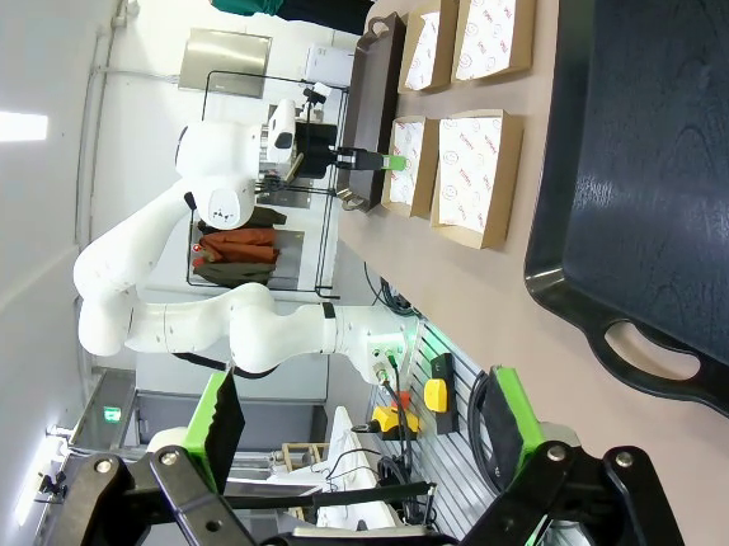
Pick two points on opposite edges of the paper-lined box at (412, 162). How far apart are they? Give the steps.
Actual size: about 15.4 cm
Endpoints: (404, 216), (419, 116)
Apparent size = sqrt((419 - 404)^2 + (216 - 116)^2) = 101 px
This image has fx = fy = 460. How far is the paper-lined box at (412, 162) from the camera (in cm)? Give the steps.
Depth = focal length * actual size / apparent size = 460 * 15.4 / 101 = 70.1 cm
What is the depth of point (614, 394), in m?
0.30
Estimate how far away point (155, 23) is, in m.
3.85
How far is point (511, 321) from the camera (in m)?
0.44
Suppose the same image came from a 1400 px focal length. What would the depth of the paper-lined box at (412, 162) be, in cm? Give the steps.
Depth = focal length * actual size / apparent size = 1400 * 15.4 / 101 = 213.5 cm
